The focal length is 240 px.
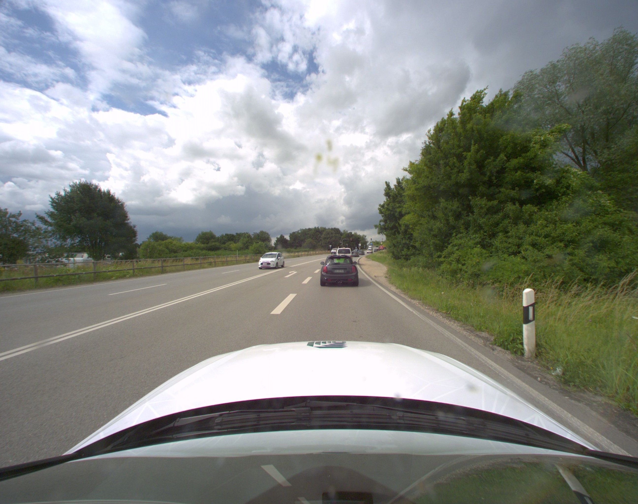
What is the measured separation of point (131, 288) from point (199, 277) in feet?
14.8

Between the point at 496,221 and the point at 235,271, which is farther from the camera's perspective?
the point at 235,271

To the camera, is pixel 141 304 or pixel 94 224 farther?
pixel 94 224

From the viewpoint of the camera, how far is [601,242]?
8281 millimetres

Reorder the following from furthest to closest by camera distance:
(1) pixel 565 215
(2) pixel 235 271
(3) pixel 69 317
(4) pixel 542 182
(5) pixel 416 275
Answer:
(2) pixel 235 271 > (5) pixel 416 275 > (4) pixel 542 182 > (1) pixel 565 215 > (3) pixel 69 317

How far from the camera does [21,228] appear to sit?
17.5 meters

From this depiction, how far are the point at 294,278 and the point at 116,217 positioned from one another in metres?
39.0

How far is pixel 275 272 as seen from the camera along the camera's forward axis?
18.8 meters

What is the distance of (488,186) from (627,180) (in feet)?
22.2

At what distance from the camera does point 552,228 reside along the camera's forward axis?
8478mm

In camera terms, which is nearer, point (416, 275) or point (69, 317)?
point (69, 317)

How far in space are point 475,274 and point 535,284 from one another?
279 cm

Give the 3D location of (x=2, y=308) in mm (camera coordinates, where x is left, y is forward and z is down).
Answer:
(9470, 7033, 1693)

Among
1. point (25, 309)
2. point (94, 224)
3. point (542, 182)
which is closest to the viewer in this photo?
point (25, 309)

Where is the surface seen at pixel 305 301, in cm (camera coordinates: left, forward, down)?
(57, 740, 157)

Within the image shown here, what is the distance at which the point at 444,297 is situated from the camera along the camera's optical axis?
23.9 ft

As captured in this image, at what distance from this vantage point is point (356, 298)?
25.5 feet

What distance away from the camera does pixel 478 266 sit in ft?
30.5

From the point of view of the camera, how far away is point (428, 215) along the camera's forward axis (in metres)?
14.3

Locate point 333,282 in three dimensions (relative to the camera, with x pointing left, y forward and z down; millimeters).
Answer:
(-434, 10201, 1346)

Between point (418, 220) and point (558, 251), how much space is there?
11.7 metres

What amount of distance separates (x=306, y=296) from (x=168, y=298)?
482cm

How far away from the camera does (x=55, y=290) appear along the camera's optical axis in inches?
419
